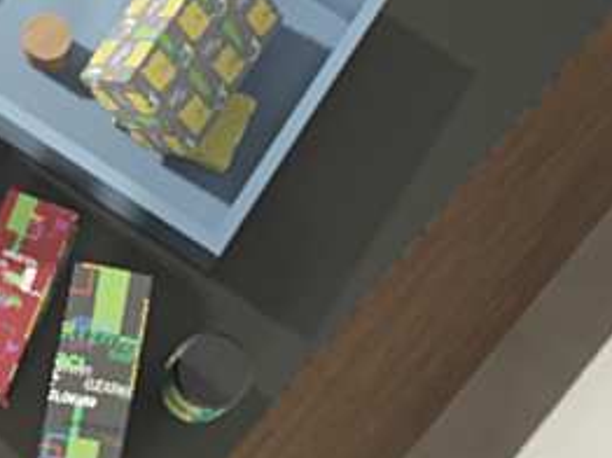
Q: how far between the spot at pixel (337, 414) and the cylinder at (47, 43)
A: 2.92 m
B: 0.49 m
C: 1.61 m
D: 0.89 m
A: D
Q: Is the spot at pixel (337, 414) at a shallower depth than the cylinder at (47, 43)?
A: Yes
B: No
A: B
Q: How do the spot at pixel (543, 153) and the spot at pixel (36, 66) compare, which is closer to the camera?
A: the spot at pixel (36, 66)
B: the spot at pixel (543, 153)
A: A
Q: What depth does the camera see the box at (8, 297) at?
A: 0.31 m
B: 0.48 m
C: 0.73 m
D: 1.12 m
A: D
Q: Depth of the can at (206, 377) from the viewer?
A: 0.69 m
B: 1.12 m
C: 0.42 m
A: B
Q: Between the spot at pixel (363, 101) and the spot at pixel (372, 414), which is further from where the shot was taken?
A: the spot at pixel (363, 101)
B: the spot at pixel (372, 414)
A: B
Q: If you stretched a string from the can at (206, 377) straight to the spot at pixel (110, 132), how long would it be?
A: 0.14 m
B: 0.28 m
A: B
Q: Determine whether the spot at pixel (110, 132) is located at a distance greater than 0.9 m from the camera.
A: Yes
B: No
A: A
